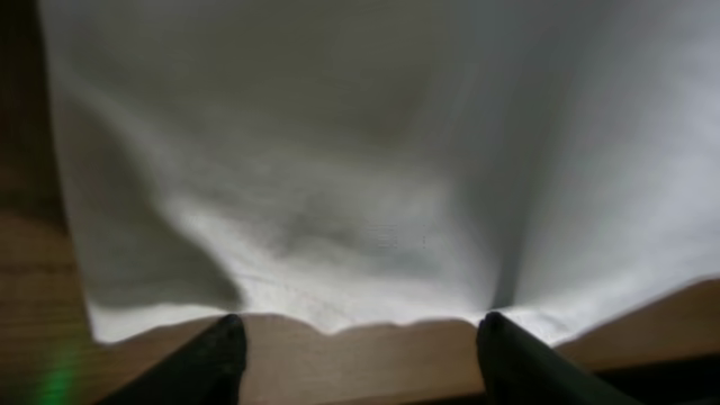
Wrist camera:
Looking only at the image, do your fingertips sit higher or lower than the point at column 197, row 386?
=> Higher
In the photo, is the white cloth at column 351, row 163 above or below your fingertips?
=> Above
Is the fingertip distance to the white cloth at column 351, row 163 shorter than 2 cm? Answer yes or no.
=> No
